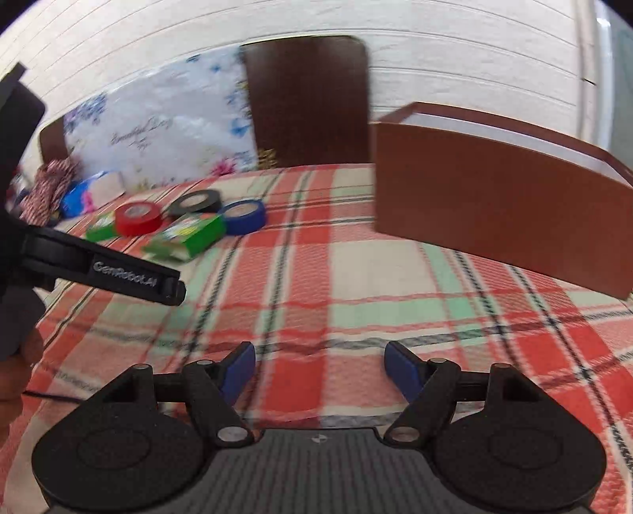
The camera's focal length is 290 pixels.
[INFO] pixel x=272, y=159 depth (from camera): 486 mm
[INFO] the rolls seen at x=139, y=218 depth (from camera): 315 mm
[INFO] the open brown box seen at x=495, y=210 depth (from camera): 200 mm
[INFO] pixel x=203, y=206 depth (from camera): 330 mm
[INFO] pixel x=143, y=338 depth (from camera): 179 mm
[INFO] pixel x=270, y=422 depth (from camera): 128 mm
